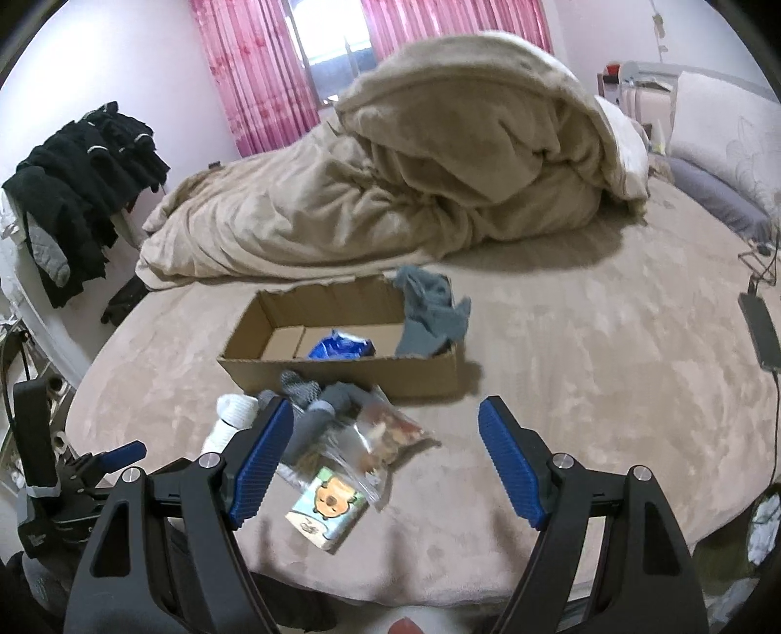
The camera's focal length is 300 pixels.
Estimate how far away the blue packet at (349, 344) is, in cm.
35.8
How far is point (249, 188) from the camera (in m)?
0.57
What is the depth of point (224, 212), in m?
0.55
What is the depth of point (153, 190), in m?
1.33
